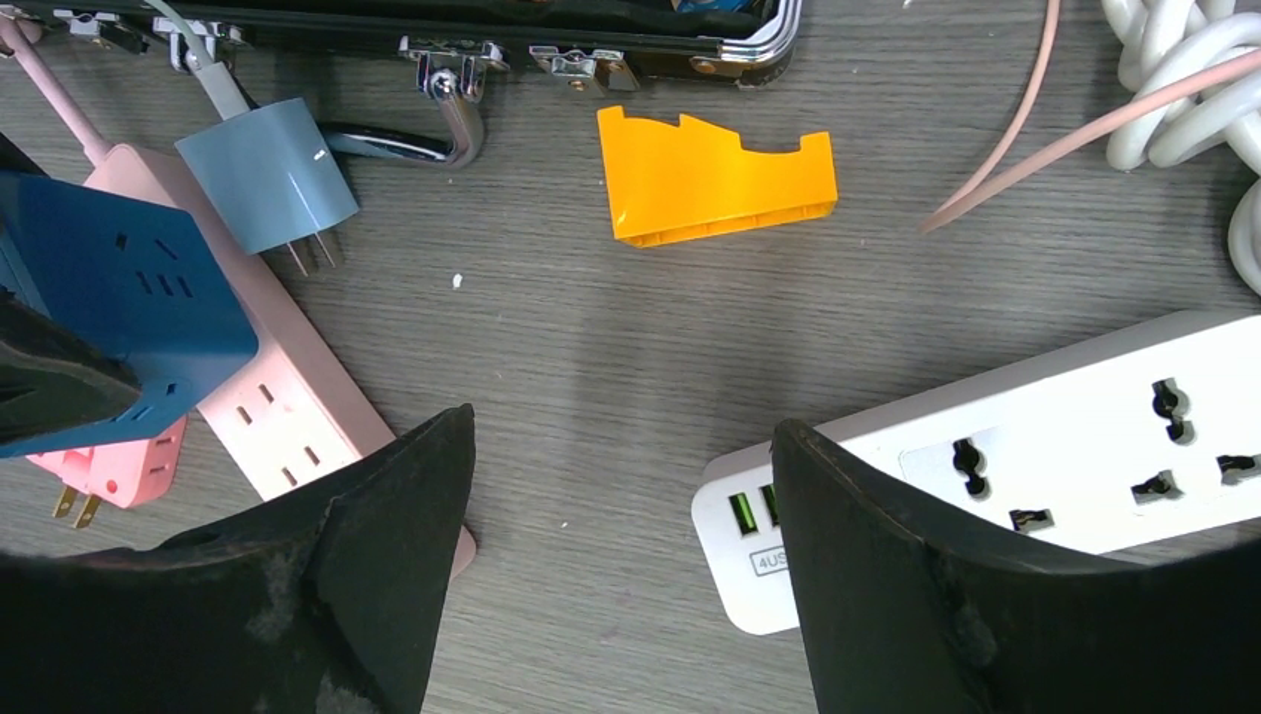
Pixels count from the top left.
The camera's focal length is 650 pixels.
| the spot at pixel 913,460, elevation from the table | 3.1 centimeters. |
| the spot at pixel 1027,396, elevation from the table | 3.1 centimeters. |
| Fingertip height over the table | 7.4 centimeters. |
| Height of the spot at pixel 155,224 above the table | 5.6 centimeters. |
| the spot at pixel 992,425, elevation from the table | 3.1 centimeters. |
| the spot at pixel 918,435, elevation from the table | 3.1 centimeters. |
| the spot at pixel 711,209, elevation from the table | 3.1 centimeters. |
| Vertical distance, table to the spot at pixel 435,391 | 0.0 centimeters. |
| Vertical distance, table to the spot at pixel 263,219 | 2.8 centimeters. |
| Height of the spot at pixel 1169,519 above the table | 3.1 centimeters. |
